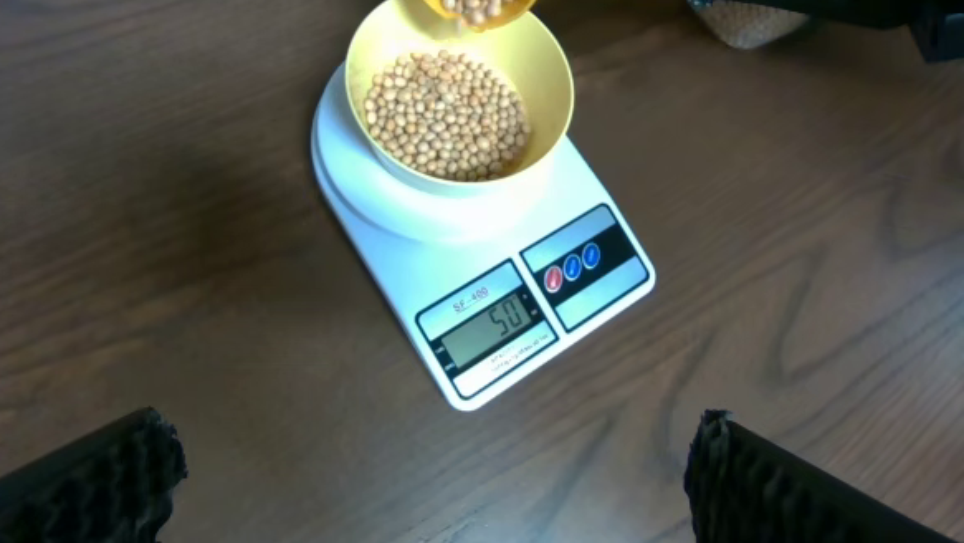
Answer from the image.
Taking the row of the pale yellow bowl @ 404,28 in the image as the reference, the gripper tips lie below it.
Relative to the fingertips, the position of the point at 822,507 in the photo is lower.
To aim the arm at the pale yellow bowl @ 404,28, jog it 0.020 metres left and 0.055 metres up.
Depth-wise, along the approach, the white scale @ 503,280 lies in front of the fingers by 0.204 metres.
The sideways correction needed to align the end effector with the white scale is 0.037 metres right.
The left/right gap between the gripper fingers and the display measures 0.037 metres right.
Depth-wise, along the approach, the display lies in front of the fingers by 0.191 metres.
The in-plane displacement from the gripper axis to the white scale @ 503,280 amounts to 0.037 metres right and 0.077 metres down.
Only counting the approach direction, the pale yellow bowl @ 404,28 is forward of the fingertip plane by 0.254 metres.
